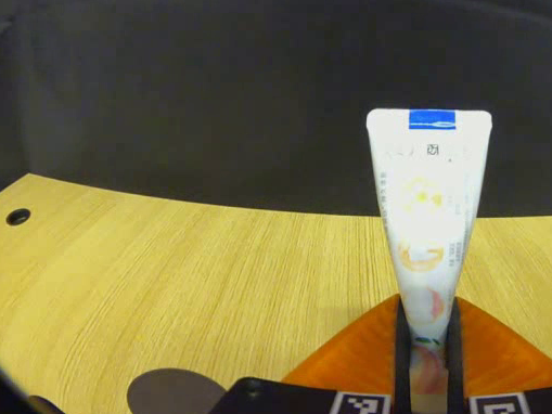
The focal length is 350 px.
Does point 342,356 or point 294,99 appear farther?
point 294,99

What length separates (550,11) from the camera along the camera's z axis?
0.720ft

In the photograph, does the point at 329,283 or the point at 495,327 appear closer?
the point at 495,327

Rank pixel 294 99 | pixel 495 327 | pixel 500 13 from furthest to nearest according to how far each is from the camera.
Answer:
pixel 294 99 → pixel 500 13 → pixel 495 327

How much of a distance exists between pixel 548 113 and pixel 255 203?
0.401 meters

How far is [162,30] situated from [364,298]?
1.313 feet

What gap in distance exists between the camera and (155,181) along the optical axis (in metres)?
0.505

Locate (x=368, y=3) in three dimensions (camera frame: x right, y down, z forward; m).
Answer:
(0.073, -0.225, 0.279)

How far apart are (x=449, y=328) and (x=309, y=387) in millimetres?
60

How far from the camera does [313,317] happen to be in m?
0.315

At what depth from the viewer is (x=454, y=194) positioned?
7.9 centimetres

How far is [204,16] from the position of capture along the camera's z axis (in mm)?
331

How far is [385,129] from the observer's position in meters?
0.078

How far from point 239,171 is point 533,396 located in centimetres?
42.1

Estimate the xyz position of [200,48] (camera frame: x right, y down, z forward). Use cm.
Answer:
(-10.3, -19.1, 35.7)

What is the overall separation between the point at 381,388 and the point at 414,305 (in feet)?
0.122

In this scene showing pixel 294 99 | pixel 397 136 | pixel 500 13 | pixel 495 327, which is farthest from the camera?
pixel 294 99

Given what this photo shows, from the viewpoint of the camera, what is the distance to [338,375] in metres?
0.096

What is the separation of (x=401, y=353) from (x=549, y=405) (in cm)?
5.2

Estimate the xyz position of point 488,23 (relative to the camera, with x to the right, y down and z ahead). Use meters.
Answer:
(0.199, -0.213, 0.253)

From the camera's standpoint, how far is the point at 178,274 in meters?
0.380

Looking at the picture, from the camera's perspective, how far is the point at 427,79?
0.313m

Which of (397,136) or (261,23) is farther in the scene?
(261,23)
